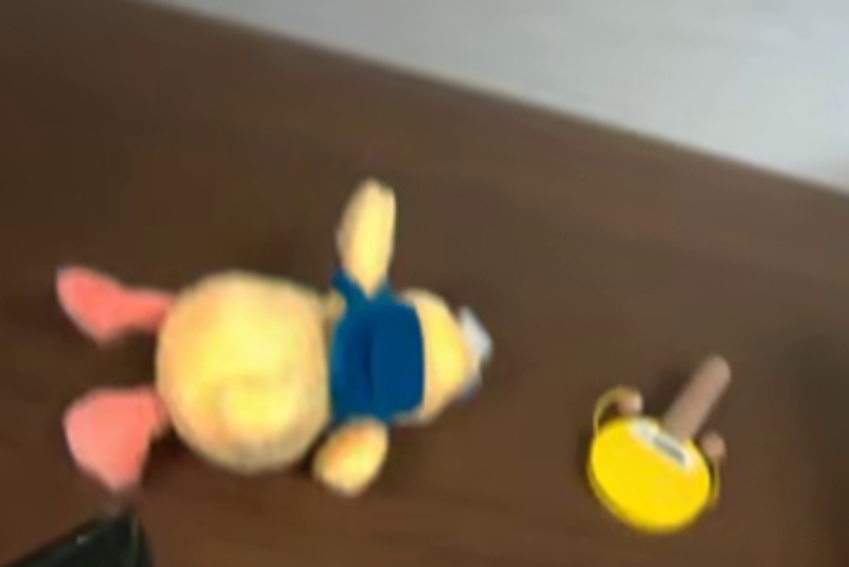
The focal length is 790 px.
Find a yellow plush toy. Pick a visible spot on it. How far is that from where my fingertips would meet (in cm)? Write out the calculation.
Where the fingertips would meet: at (516, 554), depth ≈ 9.5 cm
Yellow plush toy: at (293, 360), depth ≈ 25.9 cm
Ahead = object depth - fingertip depth = 25.9 - 9.5 = 16.4 cm
Right of the fingertips ≈ -7.6 cm
Down from the fingertips ≈ -0.6 cm
Straight-line distance = √(ahead² + right² + down²) = √(16.4² + (-7.6)² + (-0.6)²) = 18.1 cm
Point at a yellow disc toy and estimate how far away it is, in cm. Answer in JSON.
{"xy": [652, 469], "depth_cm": 31.8}
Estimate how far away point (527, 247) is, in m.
0.444
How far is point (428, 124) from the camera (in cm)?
54.2
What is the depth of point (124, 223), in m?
0.380
